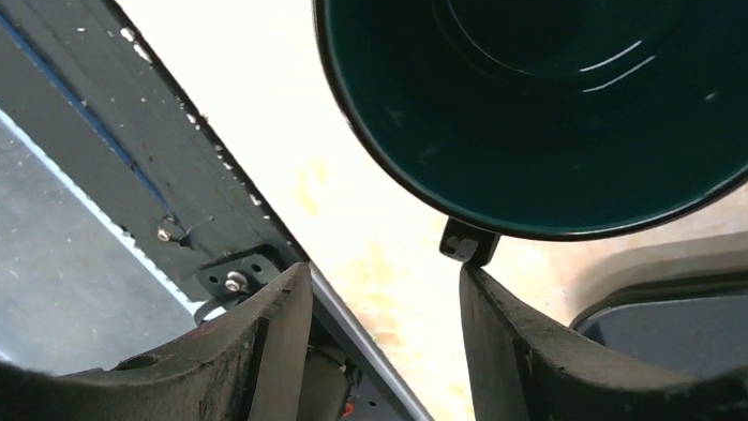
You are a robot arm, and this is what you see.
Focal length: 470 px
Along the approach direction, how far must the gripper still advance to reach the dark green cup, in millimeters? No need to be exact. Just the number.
57

